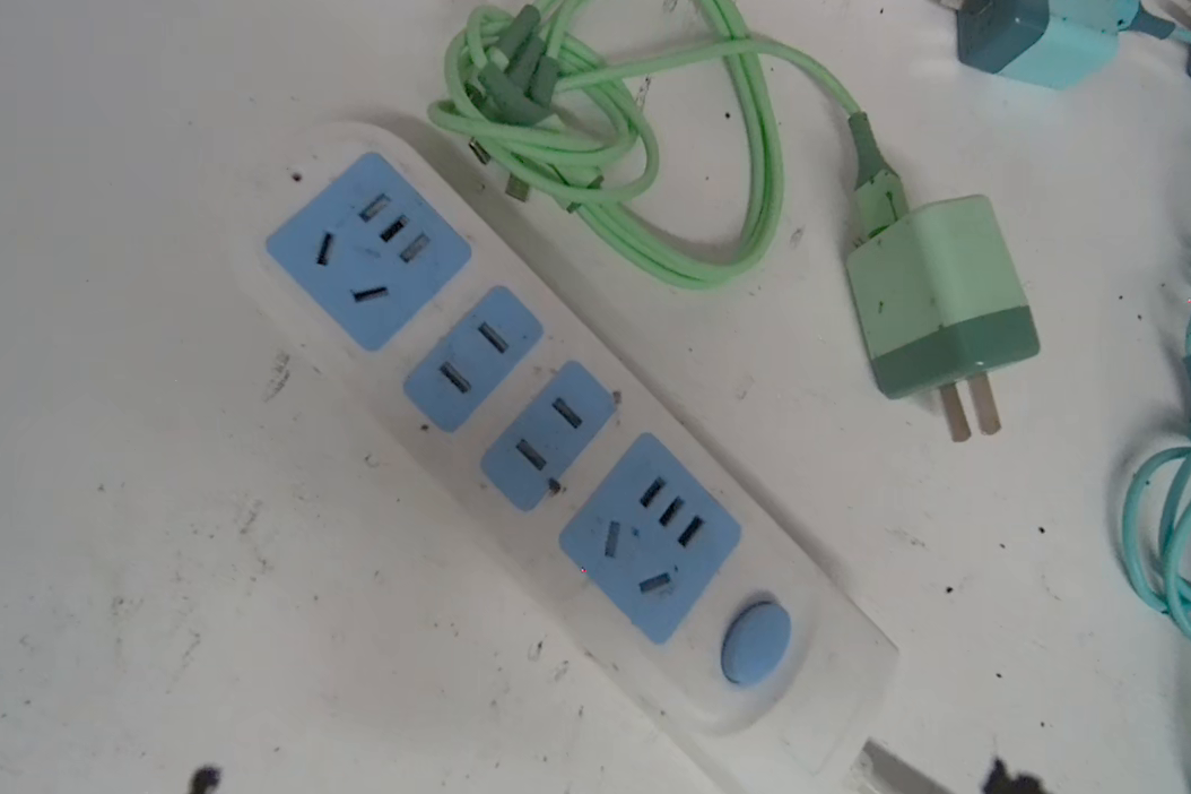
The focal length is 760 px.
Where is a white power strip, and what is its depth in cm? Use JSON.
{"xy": [403, 296], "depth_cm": 17.5}
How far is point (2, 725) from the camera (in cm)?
16.4
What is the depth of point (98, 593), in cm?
17.3
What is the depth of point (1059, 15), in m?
0.250
